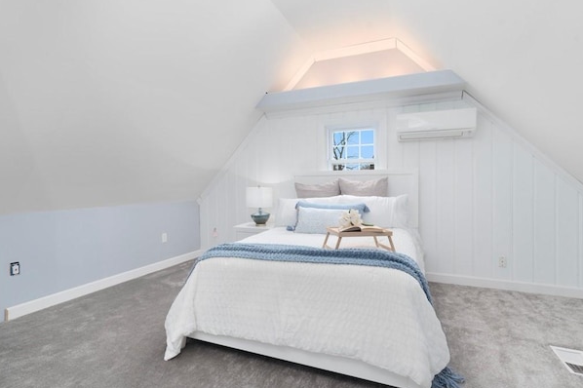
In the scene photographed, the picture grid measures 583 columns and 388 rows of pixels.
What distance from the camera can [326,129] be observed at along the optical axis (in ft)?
12.1

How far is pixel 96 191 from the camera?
285cm

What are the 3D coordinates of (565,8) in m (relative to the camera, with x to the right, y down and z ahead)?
(1.10, -0.75, 1.17)

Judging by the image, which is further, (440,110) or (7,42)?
(440,110)

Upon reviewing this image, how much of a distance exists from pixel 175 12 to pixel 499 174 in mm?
3198

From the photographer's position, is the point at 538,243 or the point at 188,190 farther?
the point at 188,190

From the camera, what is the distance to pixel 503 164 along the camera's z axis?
290cm

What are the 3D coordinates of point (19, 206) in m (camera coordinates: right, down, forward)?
(-2.17, 0.10, 2.39)

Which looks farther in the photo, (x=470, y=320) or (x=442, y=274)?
(x=442, y=274)

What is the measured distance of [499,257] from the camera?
9.58ft

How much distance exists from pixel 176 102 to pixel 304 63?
178 centimetres

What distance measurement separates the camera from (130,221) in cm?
337

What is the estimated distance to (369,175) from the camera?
11.1 feet

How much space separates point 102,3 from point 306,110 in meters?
2.36

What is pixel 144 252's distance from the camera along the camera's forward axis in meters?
3.52

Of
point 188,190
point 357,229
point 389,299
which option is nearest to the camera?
point 389,299

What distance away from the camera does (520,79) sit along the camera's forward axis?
6.18ft

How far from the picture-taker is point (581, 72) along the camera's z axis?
4.64ft

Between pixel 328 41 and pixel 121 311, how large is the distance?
337cm

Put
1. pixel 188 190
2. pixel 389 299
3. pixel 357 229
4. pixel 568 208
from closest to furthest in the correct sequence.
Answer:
pixel 389 299 < pixel 357 229 < pixel 568 208 < pixel 188 190

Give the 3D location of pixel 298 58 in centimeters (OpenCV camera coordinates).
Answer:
(9, -164, 356)

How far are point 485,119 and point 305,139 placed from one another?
6.39 feet

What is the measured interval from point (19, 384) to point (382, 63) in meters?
4.01
